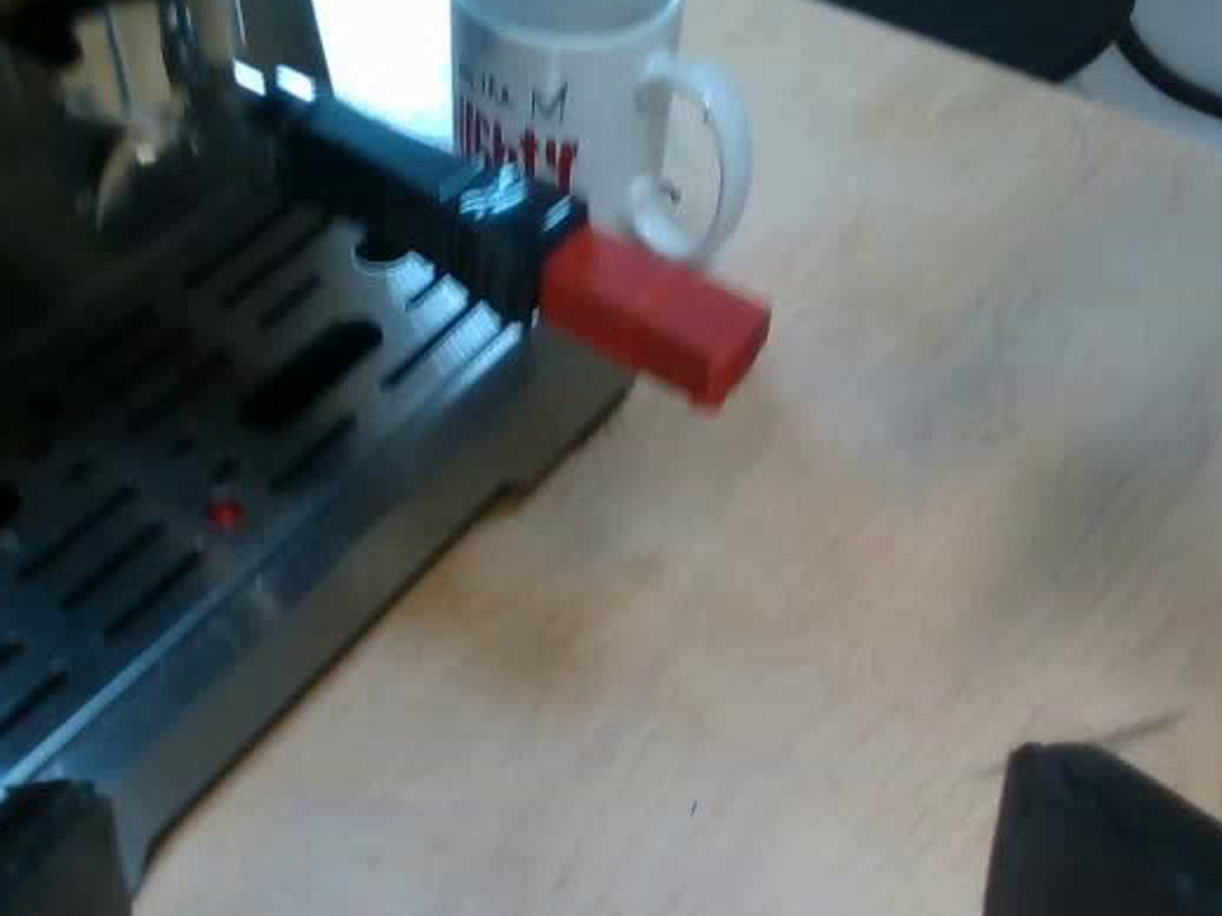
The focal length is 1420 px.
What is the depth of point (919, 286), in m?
0.537
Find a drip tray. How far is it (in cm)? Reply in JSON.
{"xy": [29, 634], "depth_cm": 35.8}
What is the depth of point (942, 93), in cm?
61.6
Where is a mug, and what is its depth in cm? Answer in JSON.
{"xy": [570, 93], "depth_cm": 48.0}
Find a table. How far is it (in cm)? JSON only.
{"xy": [806, 634], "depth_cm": 43.3}
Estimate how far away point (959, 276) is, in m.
0.541
